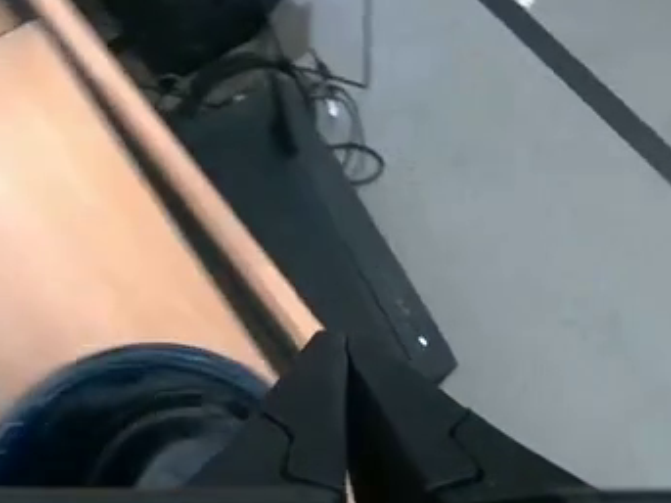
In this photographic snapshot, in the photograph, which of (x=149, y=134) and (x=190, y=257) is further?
(x=149, y=134)

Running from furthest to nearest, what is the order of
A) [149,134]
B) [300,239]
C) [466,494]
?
[300,239] > [149,134] > [466,494]

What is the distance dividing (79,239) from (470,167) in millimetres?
1199

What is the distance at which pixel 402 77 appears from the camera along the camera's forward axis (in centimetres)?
144.7

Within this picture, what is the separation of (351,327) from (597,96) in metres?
1.009

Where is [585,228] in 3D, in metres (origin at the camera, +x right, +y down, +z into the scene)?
(0.521, -0.049, 1.367)

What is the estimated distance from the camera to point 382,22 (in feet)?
4.900

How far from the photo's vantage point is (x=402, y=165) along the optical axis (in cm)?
137.4

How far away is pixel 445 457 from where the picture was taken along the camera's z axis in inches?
2.59

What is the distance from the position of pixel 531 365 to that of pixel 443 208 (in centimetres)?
35.8

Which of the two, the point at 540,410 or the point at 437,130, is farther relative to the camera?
the point at 437,130

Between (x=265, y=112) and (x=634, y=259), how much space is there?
89.1 cm

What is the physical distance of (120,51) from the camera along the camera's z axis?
1.206 metres

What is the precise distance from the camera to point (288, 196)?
82.7 centimetres

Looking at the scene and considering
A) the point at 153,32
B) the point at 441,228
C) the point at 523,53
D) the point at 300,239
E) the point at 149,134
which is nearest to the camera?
the point at 149,134

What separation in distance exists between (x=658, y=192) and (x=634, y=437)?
20.62 inches

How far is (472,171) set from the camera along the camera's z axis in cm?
138.7

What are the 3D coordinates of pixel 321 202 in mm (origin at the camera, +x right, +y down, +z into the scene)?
(-19, -63, 828)

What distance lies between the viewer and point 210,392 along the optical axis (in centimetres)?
19.4

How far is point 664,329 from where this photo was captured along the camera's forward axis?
1309mm

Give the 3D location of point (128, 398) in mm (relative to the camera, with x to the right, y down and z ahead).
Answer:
(-64, 45, 190)

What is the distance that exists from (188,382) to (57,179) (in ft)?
0.468

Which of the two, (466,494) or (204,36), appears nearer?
(466,494)
